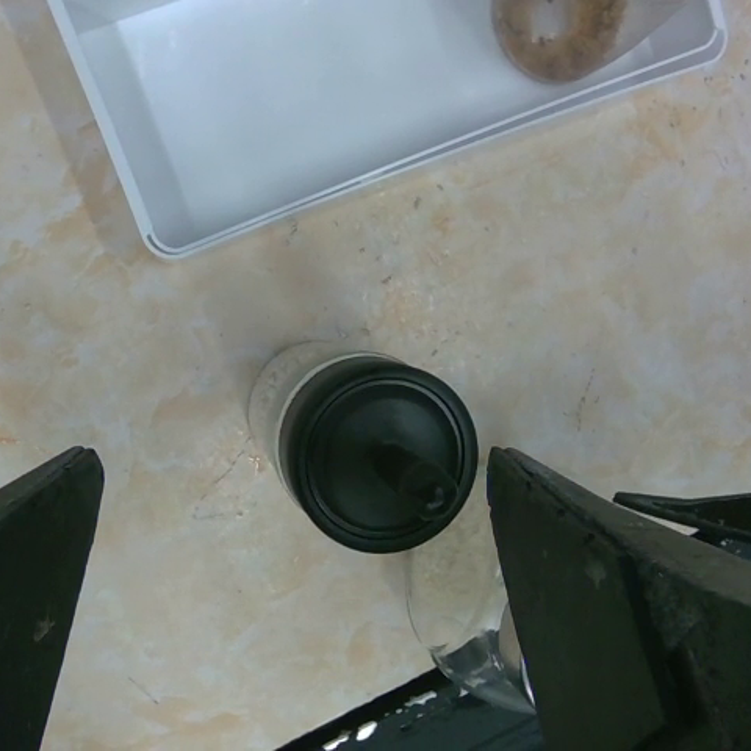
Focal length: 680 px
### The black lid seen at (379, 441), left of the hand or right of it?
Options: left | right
right

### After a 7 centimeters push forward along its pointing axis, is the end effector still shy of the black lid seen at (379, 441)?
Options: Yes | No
No

